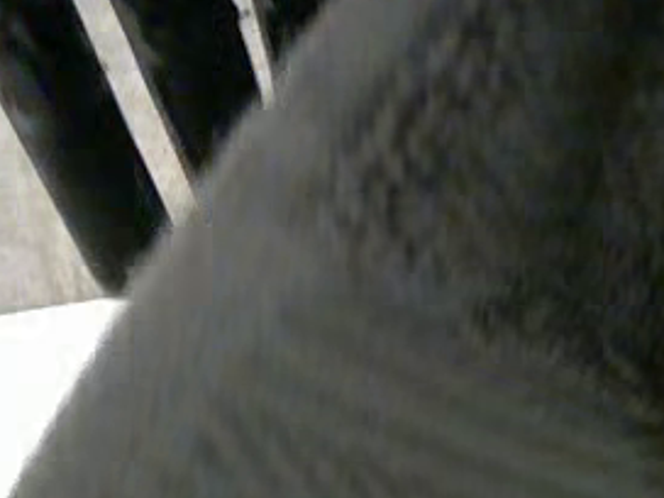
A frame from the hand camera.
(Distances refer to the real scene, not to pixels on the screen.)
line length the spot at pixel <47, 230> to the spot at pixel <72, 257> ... 2.1 centimetres
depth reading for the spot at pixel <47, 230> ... 61.0 centimetres
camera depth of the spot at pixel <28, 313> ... 59.7 centimetres
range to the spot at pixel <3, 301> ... 60.3 centimetres
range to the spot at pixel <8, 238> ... 60.2 centimetres
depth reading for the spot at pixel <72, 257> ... 61.7 centimetres
